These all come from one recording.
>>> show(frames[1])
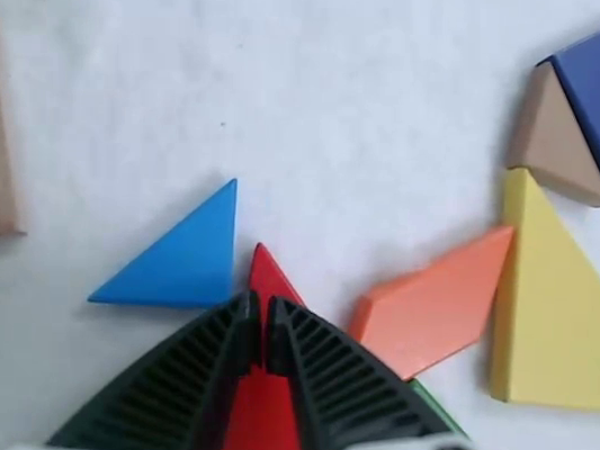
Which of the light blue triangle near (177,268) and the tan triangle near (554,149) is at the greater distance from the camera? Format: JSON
{"estimate": "tan triangle"}
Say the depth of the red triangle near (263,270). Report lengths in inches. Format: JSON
{"estimate_in": 5.2}
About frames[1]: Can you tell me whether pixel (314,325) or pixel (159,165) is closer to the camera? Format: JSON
{"estimate": "pixel (314,325)"}
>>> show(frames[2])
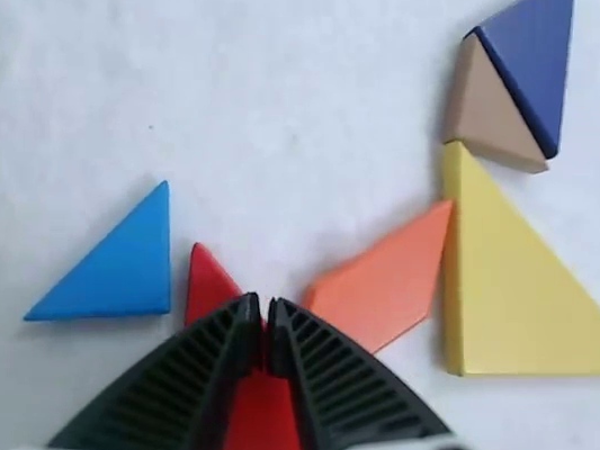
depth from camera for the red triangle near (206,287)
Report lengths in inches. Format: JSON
{"estimate_in": 5.1}
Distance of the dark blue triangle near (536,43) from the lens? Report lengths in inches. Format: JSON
{"estimate_in": 6.2}
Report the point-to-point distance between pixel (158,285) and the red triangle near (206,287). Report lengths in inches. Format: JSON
{"estimate_in": 0.5}
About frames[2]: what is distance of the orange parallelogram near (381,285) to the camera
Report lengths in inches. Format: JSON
{"estimate_in": 5.5}
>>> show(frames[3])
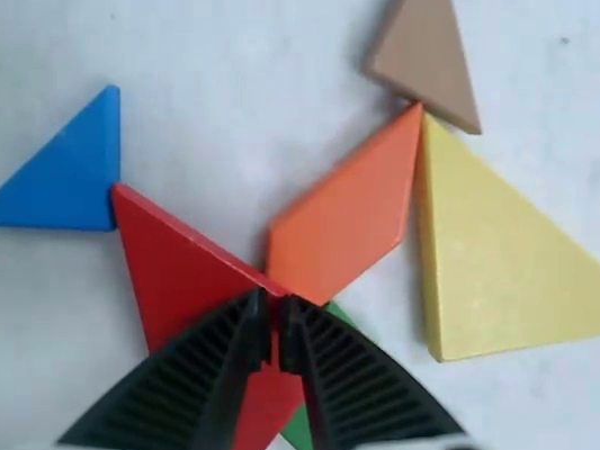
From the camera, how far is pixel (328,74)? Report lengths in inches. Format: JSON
{"estimate_in": 4.8}
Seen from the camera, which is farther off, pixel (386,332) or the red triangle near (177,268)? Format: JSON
{"estimate": "pixel (386,332)"}
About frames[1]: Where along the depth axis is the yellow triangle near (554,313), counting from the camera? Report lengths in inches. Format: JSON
{"estimate_in": 5.7}
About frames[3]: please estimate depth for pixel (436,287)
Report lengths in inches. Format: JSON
{"estimate_in": 5.2}
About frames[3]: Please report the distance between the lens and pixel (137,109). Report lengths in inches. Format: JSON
{"estimate_in": 4.7}
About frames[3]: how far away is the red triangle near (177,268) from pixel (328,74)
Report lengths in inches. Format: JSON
{"estimate_in": 2.3}
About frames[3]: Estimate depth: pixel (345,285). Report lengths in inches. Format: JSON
{"estimate_in": 5.1}
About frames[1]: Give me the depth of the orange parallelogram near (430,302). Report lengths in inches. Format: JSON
{"estimate_in": 5.4}
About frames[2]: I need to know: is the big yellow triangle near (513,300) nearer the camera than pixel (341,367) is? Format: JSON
{"estimate": false}
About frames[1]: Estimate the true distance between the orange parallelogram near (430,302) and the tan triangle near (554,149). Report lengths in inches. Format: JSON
{"estimate_in": 2.3}
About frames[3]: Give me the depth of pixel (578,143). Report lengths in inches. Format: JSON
{"estimate_in": 5.3}
